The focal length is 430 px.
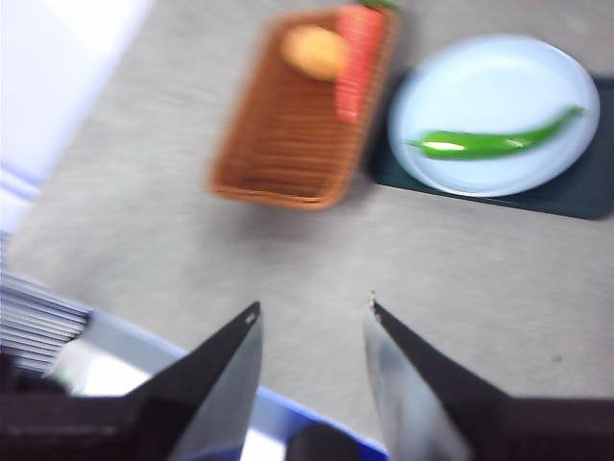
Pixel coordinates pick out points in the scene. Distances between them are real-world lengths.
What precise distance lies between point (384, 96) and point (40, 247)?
0.60 meters

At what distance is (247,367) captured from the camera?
105 millimetres

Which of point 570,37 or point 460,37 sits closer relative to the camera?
point 570,37

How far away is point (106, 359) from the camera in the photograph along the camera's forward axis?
57.8 centimetres

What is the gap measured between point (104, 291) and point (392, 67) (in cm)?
50.7

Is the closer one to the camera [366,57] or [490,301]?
[490,301]

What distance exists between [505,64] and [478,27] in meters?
0.09

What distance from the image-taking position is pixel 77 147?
78.8 centimetres

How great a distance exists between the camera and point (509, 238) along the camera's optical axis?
16.90 inches

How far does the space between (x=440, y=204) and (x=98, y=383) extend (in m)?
0.49

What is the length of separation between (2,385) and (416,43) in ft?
2.11

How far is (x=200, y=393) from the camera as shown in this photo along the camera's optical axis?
0.259ft

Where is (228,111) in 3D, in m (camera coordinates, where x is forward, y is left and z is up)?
(0.665, 0.132, 0.180)

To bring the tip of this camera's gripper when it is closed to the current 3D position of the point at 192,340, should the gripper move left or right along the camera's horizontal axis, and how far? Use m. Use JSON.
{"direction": "left", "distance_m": 0.149}

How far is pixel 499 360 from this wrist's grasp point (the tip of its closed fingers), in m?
0.32

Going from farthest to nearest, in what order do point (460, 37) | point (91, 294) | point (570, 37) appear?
1. point (91, 294)
2. point (460, 37)
3. point (570, 37)

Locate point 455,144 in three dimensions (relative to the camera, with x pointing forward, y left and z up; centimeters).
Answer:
(45.3, -14.7, 8.8)

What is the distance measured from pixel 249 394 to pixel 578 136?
0.43 meters

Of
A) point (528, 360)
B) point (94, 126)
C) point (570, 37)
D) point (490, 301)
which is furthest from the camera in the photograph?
point (94, 126)

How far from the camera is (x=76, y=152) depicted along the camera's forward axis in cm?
78.4

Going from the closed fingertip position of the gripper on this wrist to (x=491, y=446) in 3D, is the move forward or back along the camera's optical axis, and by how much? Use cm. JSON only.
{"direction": "back", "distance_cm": 7.5}

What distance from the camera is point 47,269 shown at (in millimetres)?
691

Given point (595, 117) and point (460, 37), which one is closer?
point (595, 117)

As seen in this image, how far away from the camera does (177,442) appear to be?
6.7 cm

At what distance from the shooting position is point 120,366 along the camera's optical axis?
1.855 feet

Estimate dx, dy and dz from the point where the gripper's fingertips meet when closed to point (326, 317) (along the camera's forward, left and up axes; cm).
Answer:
(34.0, -1.3, -7.1)

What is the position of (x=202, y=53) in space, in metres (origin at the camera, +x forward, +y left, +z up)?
(0.748, 0.192, 0.303)
